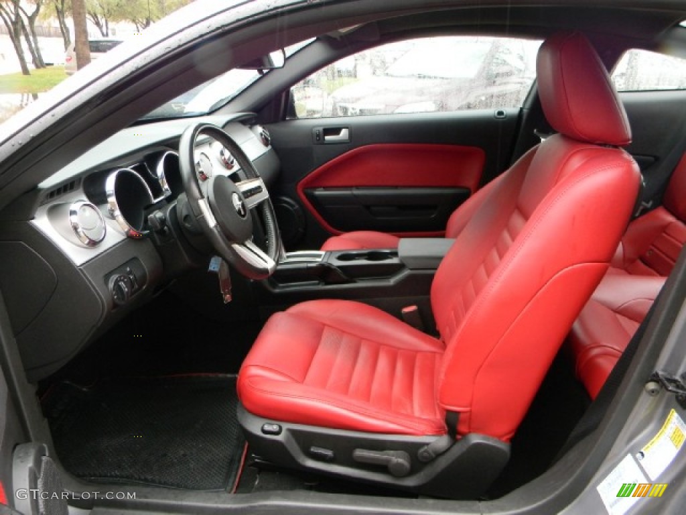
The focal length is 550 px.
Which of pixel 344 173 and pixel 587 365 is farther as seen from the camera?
pixel 344 173

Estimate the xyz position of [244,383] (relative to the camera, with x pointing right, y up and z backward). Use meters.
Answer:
(-0.24, -0.31, -1.34)

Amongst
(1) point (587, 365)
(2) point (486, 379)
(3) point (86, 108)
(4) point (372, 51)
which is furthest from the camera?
(4) point (372, 51)

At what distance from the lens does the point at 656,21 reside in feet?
4.70

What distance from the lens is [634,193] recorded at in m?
1.04

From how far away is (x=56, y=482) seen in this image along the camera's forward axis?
3.62 ft

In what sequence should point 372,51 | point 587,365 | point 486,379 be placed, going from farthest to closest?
point 372,51 → point 587,365 → point 486,379

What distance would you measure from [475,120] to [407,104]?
35 centimetres

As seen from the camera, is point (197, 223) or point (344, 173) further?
point (344, 173)

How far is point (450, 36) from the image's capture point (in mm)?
2168

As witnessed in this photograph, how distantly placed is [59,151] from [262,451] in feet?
2.64

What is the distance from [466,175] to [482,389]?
5.70 ft

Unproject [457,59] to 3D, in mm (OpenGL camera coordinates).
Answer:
(523, 906, -2496)

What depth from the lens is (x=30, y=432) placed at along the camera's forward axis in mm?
1117

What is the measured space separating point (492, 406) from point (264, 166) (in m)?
1.68

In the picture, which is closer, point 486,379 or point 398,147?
point 486,379

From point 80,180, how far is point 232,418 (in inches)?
37.6

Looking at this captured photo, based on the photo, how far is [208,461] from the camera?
169cm

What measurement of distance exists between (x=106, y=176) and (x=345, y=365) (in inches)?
32.1

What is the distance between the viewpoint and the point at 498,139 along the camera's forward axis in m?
2.67

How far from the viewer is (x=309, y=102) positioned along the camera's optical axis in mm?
2740

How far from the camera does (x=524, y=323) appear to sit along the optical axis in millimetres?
1068

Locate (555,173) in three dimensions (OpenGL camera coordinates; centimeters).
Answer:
(47, 19, -121)
